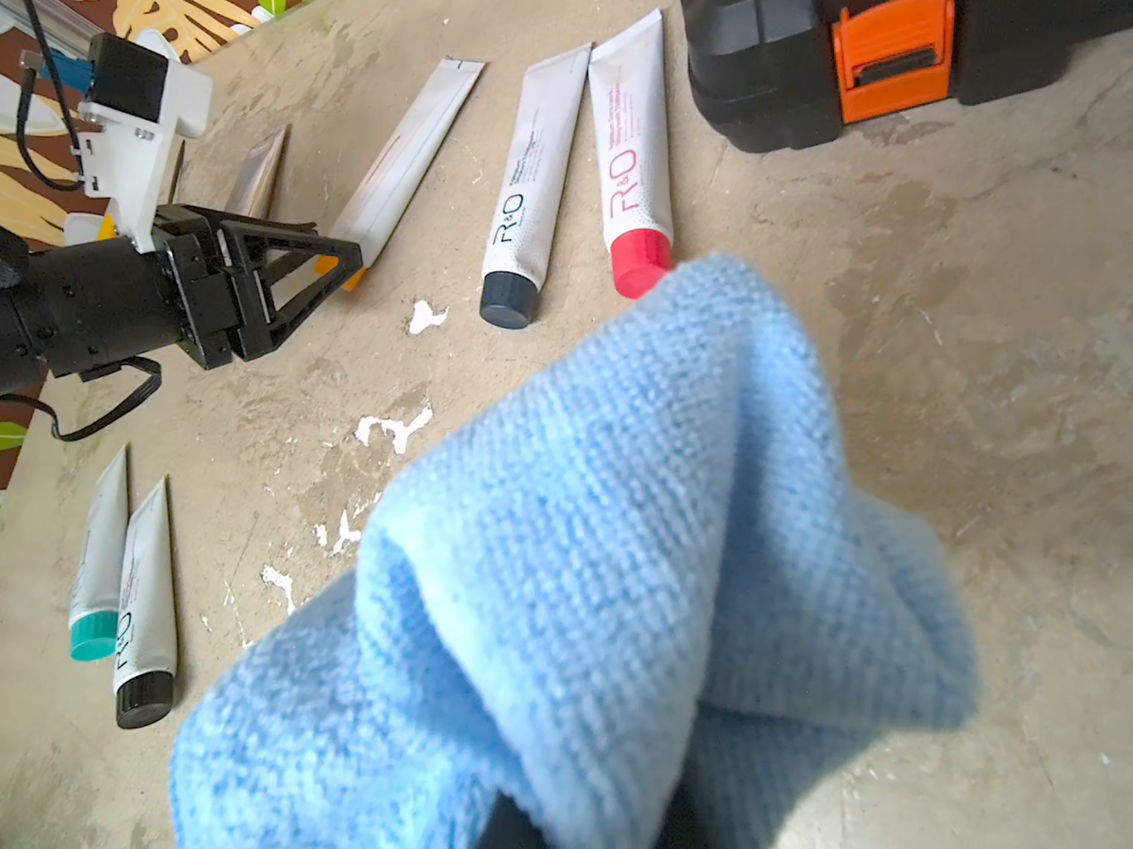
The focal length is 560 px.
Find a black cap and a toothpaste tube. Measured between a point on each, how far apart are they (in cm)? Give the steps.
Black cap: pixel (508, 299), depth ≈ 28.0 cm
Toothpaste tube: pixel (552, 81), depth ≈ 33.4 cm
Gap across the image ≈ 12.8 cm
Depth gap = 33.4 − 28.0 = 5.4 cm
Distance = √(gap across the image² + depth gap²) = √(12.8² + 5.4²) = 13.9 cm
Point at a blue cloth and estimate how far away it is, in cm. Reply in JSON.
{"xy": [635, 602], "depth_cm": 6.4}
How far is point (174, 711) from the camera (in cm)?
36.2
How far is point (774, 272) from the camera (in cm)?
24.6
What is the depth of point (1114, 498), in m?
0.174
